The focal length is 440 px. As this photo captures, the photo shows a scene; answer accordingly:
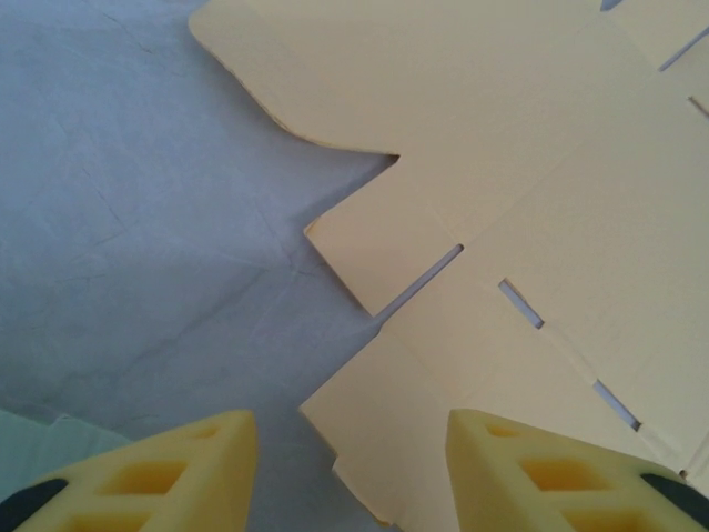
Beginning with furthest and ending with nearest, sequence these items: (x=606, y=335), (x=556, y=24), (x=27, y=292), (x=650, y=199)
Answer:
(x=556, y=24), (x=650, y=199), (x=606, y=335), (x=27, y=292)

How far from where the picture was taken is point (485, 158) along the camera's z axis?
0.17 metres

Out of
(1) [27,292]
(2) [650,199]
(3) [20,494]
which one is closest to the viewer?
(3) [20,494]

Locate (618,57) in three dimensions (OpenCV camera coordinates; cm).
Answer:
(12.6, -10.0, 20.9)

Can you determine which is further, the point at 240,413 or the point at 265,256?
the point at 265,256

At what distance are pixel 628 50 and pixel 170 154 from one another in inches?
8.52

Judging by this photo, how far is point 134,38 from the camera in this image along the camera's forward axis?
16.0 cm

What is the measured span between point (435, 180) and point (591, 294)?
71 millimetres

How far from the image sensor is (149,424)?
11.9cm

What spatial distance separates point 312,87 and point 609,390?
0.504 ft

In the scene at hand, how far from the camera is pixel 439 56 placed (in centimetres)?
18.7

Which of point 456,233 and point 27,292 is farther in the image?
point 456,233

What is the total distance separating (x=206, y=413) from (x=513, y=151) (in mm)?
148

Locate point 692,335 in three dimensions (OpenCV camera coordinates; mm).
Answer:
(126, 26, 163)

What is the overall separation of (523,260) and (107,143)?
151 millimetres

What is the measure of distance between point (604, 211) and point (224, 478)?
16.9cm

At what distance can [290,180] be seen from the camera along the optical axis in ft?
0.50

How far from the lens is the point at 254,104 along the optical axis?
16.0 cm

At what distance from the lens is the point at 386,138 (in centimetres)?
16.7

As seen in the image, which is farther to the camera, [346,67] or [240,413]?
[346,67]

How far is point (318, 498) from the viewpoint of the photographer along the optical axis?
0.12m

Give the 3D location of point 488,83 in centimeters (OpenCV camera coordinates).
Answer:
(5.7, -7.8, 18.7)

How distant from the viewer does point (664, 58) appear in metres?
0.21
